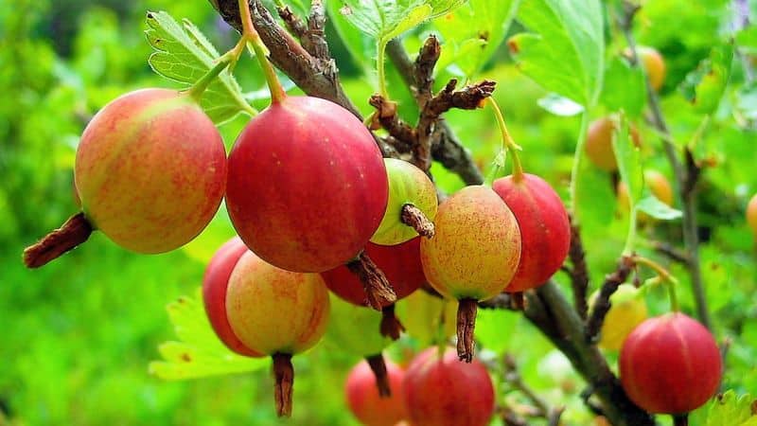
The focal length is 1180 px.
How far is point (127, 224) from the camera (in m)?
0.140
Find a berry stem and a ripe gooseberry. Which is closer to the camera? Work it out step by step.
Berry stem: pixel (508, 142), depth ≈ 16.8 cm
Ripe gooseberry: pixel (144, 175), depth ≈ 13.9 cm
Comparison: 13.9 < 16.8
Closer to the camera: ripe gooseberry
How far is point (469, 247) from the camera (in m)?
0.156
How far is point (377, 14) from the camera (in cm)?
16.1
